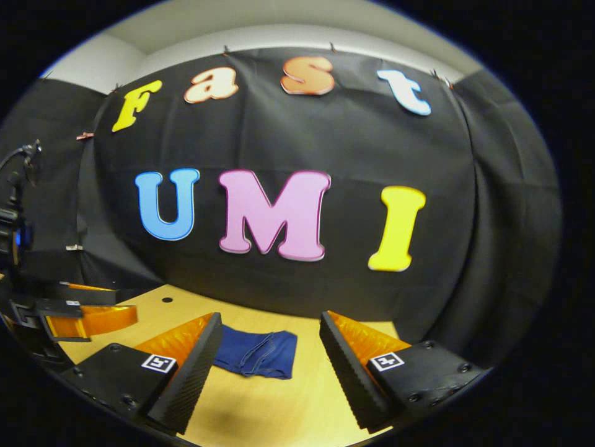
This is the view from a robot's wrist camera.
Depth reading at the surface at (x=389, y=234)?

Approximately 23.8in.

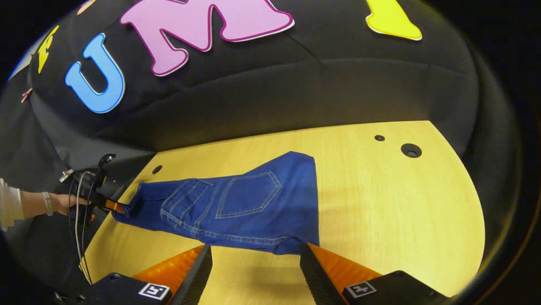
Depth reading at the surface at (x=288, y=177)?

Approximately 12.7in.

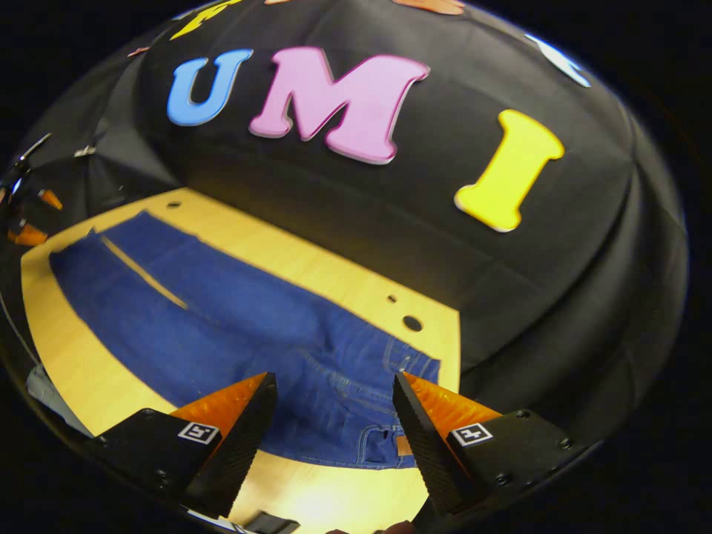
Depth reading at the surface at (x=528, y=302)?

Approximately 19.7in.

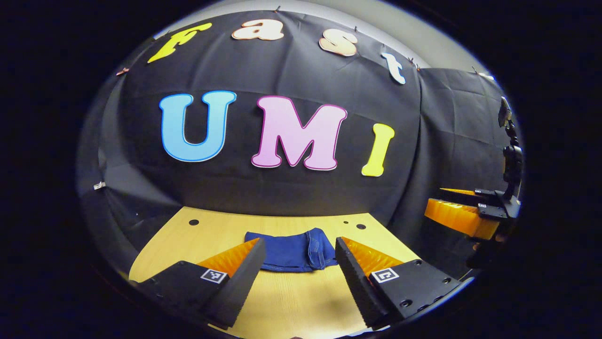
Depth reading at the surface at (x=302, y=151)?

Approximately 22.8in.

